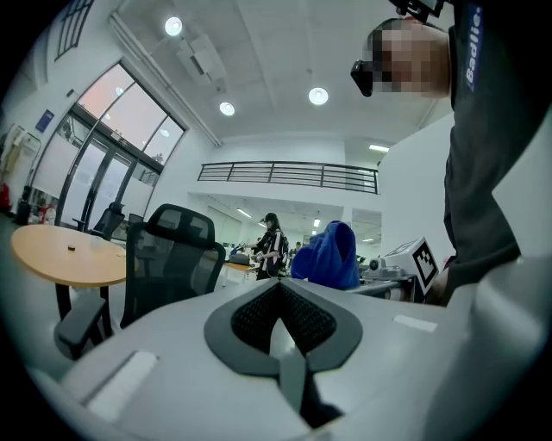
Of the cloth @ (328, 256) and the chair @ (168, 257), the more distant from the viewpoint is the chair.
The range from the camera to the spot at pixel (246, 128) is 4.3 m.
The spot at pixel (240, 133) has a depth from the camera of 4.6 m.
From the look of it, the spot at pixel (161, 184) is 3.2 m from the camera.
